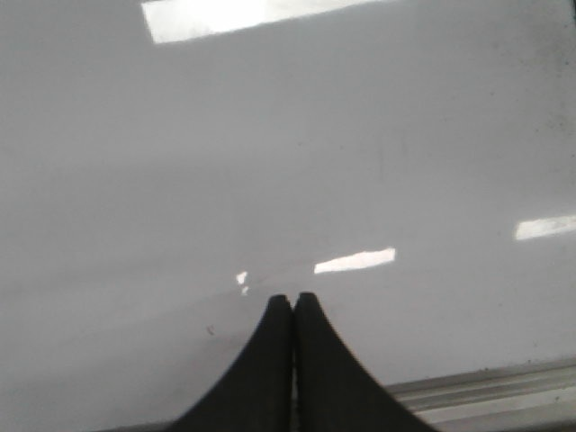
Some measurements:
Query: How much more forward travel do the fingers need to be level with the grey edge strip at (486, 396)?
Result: 1.3 centimeters
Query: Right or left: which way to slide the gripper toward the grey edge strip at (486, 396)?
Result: Right
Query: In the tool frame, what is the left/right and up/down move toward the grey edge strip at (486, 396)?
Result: 6.2 centimeters right / 3.6 centimeters down
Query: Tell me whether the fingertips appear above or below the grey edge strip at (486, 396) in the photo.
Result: Above
